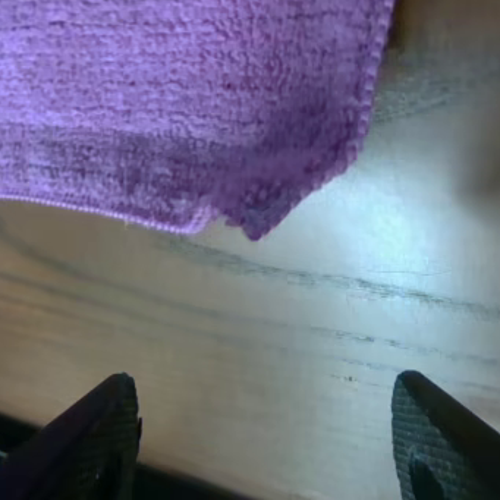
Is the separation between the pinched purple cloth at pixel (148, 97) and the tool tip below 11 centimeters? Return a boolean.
True
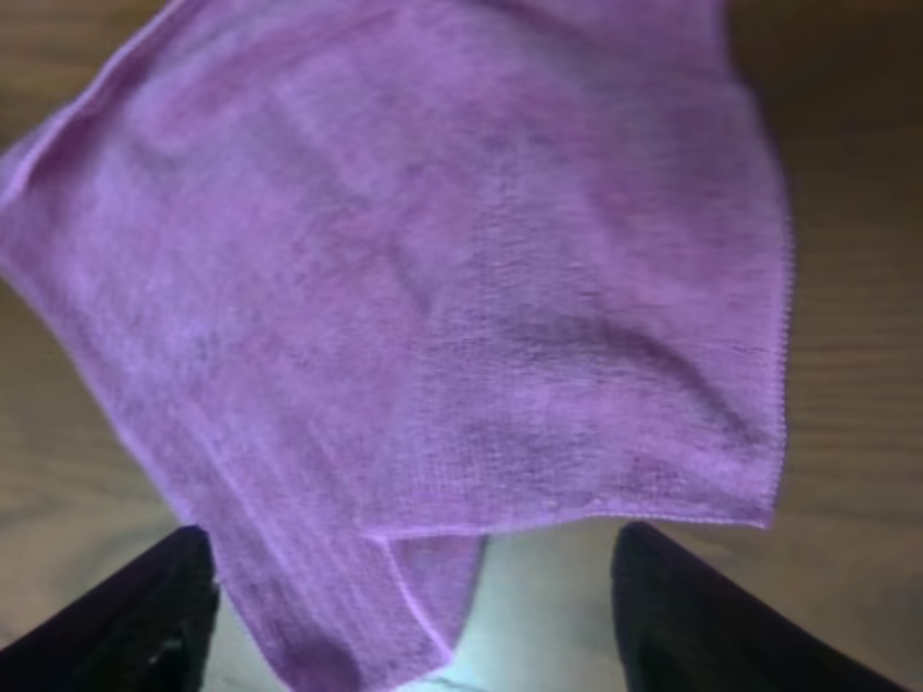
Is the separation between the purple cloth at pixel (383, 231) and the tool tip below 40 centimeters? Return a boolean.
True
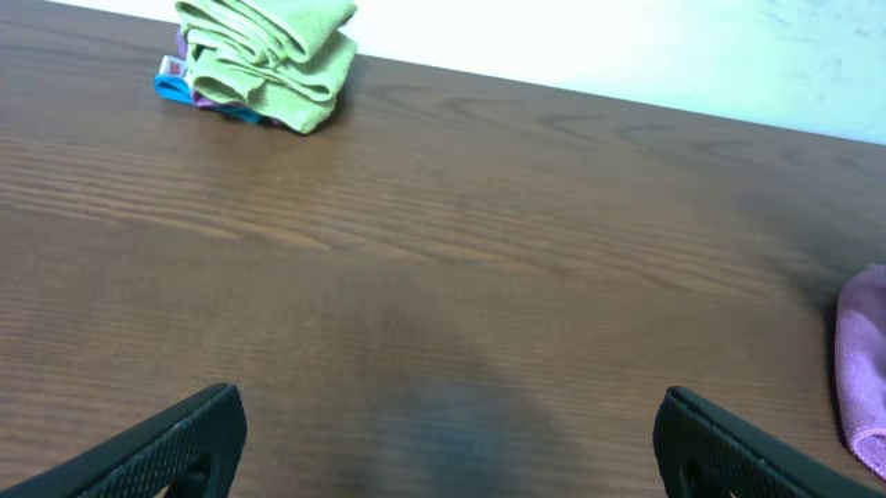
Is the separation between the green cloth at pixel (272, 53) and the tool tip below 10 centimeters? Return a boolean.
False
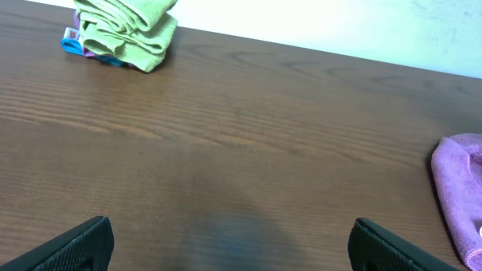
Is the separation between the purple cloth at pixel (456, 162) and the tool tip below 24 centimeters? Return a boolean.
False
